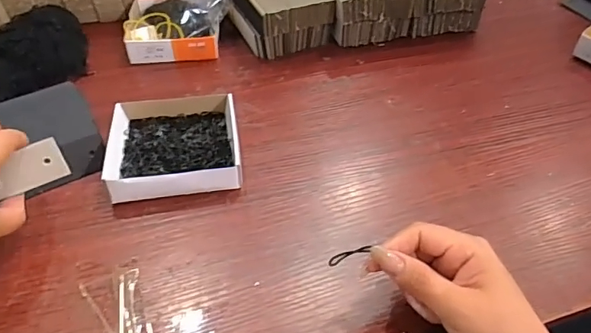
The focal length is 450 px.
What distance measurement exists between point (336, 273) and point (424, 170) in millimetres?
134

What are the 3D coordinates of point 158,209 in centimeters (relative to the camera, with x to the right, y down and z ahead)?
(-10.8, 3.3, 36.9)

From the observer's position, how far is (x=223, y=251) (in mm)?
344

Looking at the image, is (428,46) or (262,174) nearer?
(262,174)

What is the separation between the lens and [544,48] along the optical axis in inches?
21.28

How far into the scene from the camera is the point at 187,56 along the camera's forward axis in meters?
0.50

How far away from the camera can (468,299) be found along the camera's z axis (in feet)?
0.84

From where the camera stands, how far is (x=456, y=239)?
273 mm

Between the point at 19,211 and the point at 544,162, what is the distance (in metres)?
0.43

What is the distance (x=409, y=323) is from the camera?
0.30 meters

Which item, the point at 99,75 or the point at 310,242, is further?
the point at 99,75

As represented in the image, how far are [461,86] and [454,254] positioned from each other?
269mm

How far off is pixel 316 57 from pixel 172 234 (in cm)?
27.4

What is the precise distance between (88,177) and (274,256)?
0.17 metres

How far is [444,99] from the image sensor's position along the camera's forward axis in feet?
1.55

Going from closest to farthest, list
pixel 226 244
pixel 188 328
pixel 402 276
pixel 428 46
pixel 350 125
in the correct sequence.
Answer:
1. pixel 402 276
2. pixel 188 328
3. pixel 226 244
4. pixel 350 125
5. pixel 428 46

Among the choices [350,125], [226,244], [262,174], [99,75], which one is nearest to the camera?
[226,244]

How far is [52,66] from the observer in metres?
0.47

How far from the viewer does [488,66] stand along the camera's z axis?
0.51 metres

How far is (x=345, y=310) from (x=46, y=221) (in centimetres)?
23.8

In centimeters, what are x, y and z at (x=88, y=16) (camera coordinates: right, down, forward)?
(-25.9, -18.9, 56.0)

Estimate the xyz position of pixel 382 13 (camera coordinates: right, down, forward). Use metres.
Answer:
(0.102, -0.179, 0.506)

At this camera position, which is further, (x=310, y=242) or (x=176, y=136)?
(x=176, y=136)
